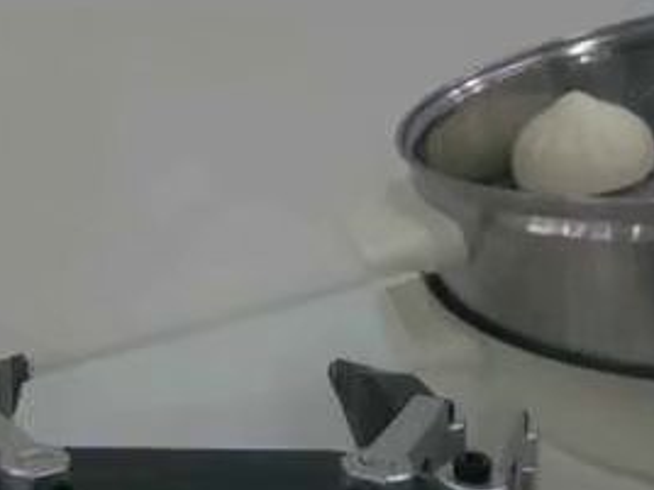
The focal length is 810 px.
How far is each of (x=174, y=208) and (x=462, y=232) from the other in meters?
0.392

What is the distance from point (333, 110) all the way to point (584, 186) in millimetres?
268

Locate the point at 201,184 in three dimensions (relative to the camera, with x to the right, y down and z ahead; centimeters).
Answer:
(-11.3, -5.4, 71.5)

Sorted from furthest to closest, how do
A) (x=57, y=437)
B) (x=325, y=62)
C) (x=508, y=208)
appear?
(x=325, y=62) → (x=57, y=437) → (x=508, y=208)

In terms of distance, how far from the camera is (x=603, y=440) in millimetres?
382

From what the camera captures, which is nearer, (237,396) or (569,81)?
(569,81)

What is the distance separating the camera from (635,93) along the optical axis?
0.531 m

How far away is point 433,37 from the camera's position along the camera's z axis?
2.306ft

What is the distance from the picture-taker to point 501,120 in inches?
20.44

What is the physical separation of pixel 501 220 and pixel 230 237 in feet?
1.349

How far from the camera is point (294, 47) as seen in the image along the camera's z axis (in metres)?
0.686

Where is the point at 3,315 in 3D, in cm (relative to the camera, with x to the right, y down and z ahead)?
(-30.6, 6.9, 72.9)

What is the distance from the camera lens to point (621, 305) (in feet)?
1.110

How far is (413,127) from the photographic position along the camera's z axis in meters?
0.459

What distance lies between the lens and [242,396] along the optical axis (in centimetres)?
65.1

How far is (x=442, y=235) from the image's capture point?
38.5 centimetres

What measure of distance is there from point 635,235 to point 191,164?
0.454 meters

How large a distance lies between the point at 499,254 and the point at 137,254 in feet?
1.432

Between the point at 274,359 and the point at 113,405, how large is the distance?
0.464ft

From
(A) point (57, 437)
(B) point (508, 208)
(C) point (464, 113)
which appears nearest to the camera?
(B) point (508, 208)

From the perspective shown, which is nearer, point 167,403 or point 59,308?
point 167,403

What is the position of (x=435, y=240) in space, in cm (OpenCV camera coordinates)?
(4.7, -0.3, 38.5)
